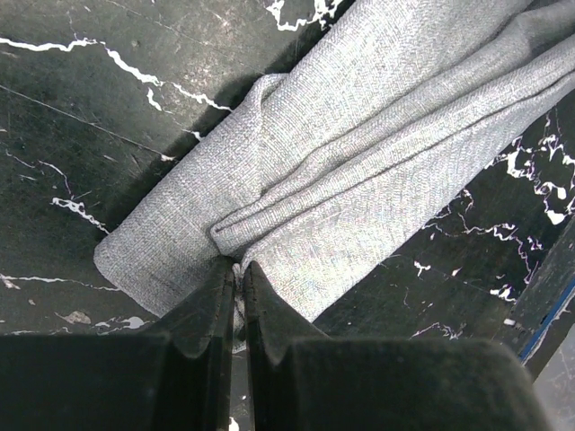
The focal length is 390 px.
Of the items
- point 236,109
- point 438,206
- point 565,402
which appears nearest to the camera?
point 236,109

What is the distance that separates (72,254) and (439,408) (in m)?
0.130

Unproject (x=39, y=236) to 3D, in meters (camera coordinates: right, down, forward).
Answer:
(-0.082, 0.007, 0.121)

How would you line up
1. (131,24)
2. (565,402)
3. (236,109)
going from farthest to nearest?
(565,402)
(236,109)
(131,24)

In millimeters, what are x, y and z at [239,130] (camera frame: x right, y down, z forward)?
(-17, -29, 133)

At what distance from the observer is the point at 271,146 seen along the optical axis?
0.146 meters

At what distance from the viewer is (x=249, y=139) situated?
0.135 meters

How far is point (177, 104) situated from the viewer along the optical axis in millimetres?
129

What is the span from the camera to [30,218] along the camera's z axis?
0.384 feet

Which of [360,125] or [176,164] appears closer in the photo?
[176,164]

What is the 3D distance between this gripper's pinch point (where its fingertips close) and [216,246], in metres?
0.012

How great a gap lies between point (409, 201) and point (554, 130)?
0.140m

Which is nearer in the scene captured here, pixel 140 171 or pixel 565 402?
pixel 140 171

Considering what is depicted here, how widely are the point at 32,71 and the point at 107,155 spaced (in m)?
0.032

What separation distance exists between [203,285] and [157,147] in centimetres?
5.3

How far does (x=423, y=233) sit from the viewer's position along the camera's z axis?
8.83 inches

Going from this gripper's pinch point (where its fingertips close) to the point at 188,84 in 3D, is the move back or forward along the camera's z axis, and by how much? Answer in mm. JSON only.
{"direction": "back", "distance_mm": 20}

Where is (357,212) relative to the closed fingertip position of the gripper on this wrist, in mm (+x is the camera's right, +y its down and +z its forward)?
(47, -20, 15)

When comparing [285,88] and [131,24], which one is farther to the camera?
[285,88]

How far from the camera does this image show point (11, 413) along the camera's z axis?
0.090 feet

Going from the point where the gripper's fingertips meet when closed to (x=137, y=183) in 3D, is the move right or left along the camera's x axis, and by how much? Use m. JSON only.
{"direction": "left", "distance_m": 0.034}

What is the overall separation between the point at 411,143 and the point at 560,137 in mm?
152

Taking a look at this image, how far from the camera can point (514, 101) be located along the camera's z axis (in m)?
0.178

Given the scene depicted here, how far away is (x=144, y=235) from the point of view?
0.130 m

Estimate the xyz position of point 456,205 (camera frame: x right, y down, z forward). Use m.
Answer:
(0.095, -0.006, 0.230)

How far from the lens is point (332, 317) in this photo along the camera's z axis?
213 mm

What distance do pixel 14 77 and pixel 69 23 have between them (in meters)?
0.022
